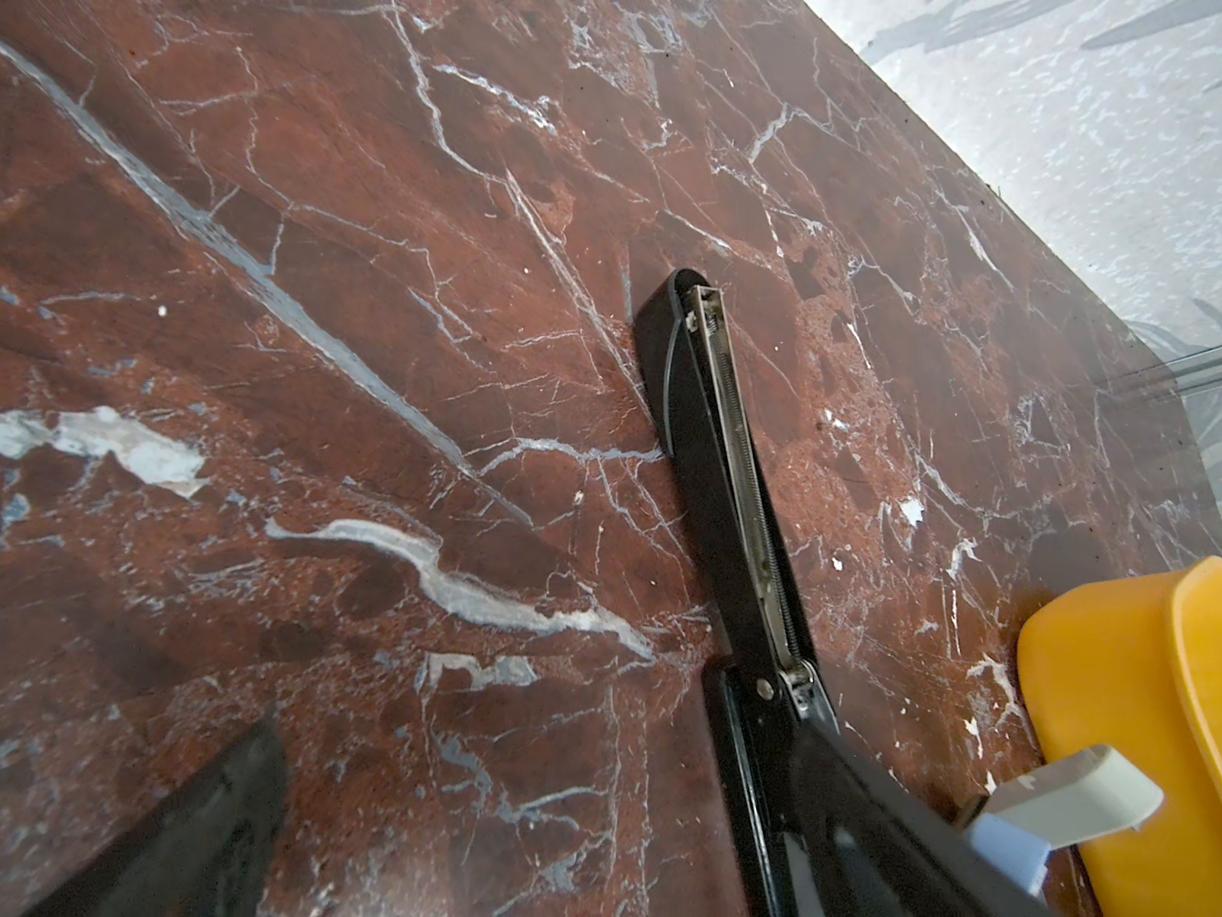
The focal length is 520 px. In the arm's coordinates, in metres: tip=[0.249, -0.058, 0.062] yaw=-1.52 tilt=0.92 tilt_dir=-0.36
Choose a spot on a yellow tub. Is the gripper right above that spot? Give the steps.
Yellow tub: at (1147, 654)
Spot straight below the gripper: (437, 722)
Offset right in the image ≈ 0.310 m
Offset up in the image ≈ 0.013 m
Image right, in the arm's axes = (cos(yaw), sin(yaw)) = (cos(-1.52), sin(-1.52)) = (0.051, -0.999)
Image up, in the arm's axes = (-sin(yaw), cos(yaw)) = (0.999, 0.051)
Move = offset right · image right + offset up · image up = 0.310 · (0.051, -0.999) + 0.013 · (0.999, 0.051) = (0.029, -0.309) m
Target = tip + move = (0.249, -0.058) + (0.029, -0.309) = (0.278, -0.367) m
Length of the move = √(0.029² + (-0.309)²) = 0.310 m
Lined up (within 0.02 m)? 0.310 ≥ 0.02, so no
